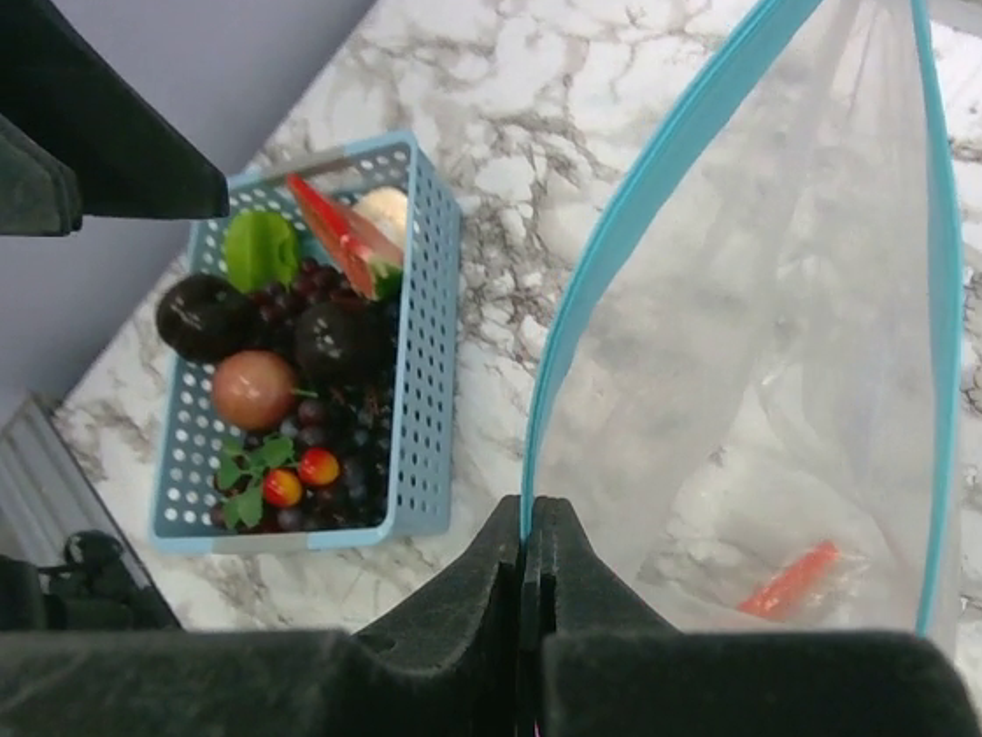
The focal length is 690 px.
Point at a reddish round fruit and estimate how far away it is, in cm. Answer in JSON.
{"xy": [255, 379], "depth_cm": 49.0}
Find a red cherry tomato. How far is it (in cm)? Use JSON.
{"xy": [318, 464], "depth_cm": 45.5}
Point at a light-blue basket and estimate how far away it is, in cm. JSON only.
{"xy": [391, 160], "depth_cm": 51.1}
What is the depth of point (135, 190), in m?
0.198
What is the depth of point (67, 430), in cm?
67.8
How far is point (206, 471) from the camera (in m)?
0.533
